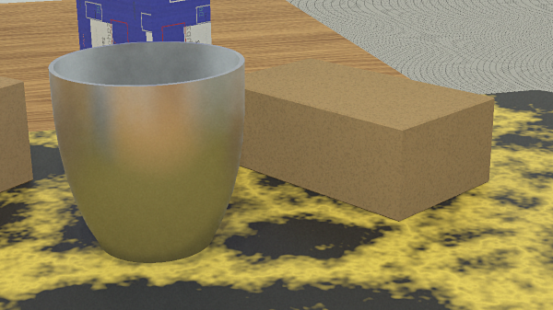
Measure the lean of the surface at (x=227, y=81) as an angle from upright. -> 0°
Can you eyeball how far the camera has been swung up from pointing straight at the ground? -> 71°
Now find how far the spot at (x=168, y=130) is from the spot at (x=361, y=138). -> 11.1 cm
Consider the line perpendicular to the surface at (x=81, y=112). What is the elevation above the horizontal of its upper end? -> 1°
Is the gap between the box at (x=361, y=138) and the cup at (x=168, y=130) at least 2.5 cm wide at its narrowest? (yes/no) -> yes
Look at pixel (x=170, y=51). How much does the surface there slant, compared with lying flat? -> 90°
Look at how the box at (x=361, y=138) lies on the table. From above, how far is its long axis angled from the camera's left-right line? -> 46°
